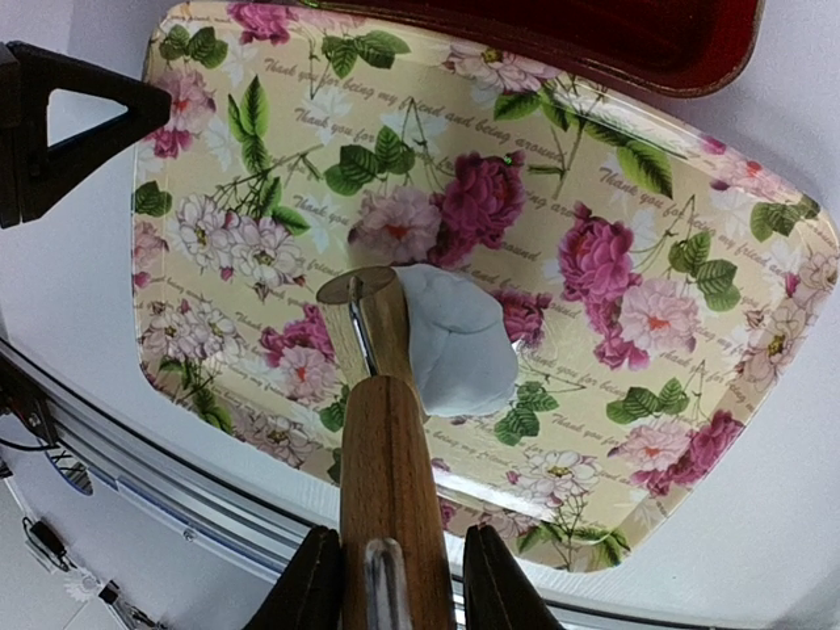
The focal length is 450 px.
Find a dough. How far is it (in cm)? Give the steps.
Location: (462, 355)
Edges: (449, 273), (472, 413)
Span in pixels = √((472 − 449)² + (413 − 273)²) = 142 px
True span ≈ 4.6 cm
Depth = focal length × true span ÷ span in pixels = 450 × 4.6 ÷ 142 = 14.6 cm
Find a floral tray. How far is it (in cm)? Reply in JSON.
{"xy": [660, 274], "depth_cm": 13.5}
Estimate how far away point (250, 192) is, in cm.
16.0
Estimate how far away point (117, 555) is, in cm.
40.2
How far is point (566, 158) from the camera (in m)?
0.13
